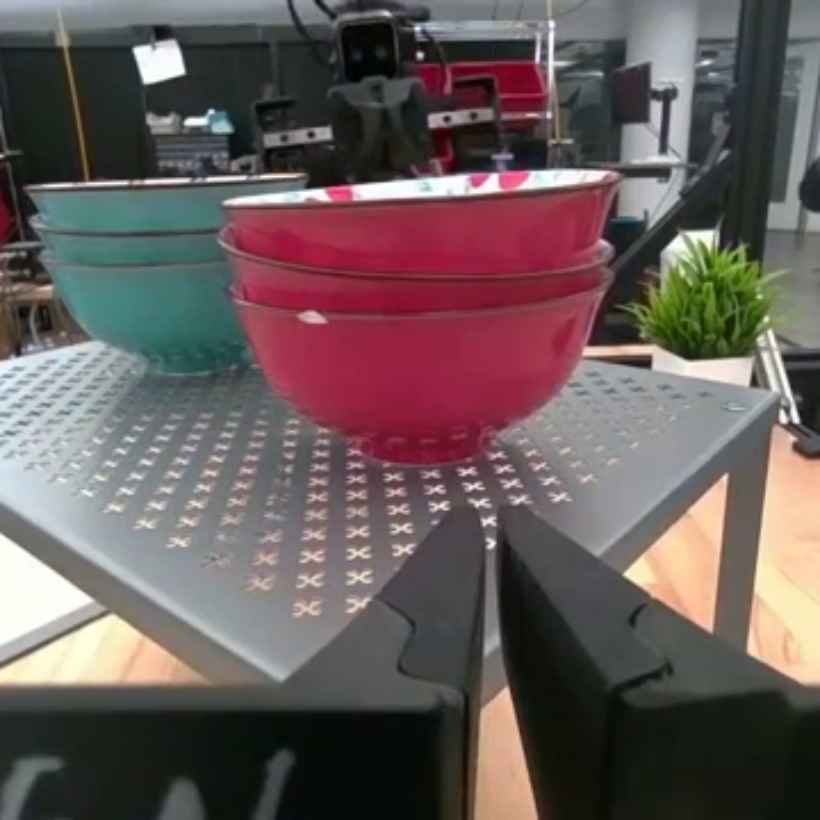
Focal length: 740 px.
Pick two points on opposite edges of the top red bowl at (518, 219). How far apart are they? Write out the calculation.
Actual span ≈ 9.7 cm
Edge pixels: (230, 235), (607, 217)
Span in pixels = sqrt((607 - 230)^2 + (235 - 217)^2) = 377 px
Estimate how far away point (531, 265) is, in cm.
17.8
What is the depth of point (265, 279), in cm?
18.7
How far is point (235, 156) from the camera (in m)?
4.836
